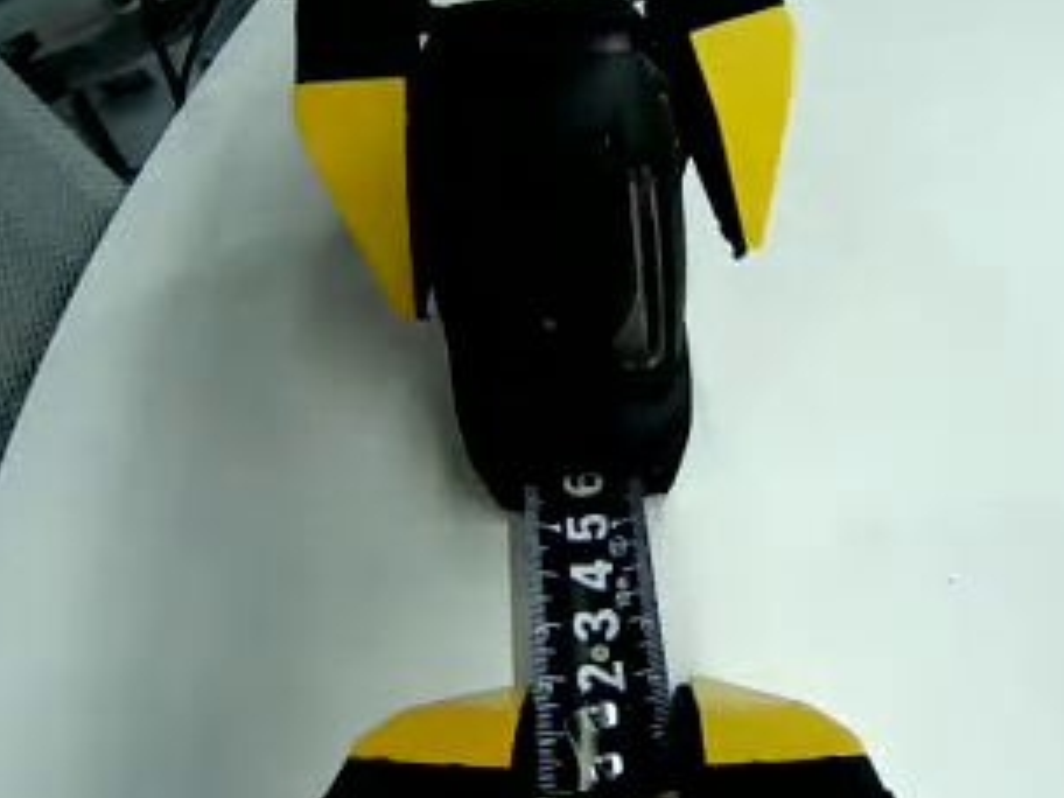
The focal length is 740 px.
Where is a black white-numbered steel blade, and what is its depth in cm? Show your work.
Position in the image: (593, 593)
Endpoints: (530, 643), (660, 635)
Size in pixels = √((660 - 530)² + (643 - 635)²) = 130 px
Physical size ≈ 2.2 cm
Depth = focal length · physical size / size in pixels = 740 · 2.2 / 130 = 12.5 cm
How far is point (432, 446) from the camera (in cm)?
16.3
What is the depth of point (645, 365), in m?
0.12
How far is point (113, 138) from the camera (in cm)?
131.9
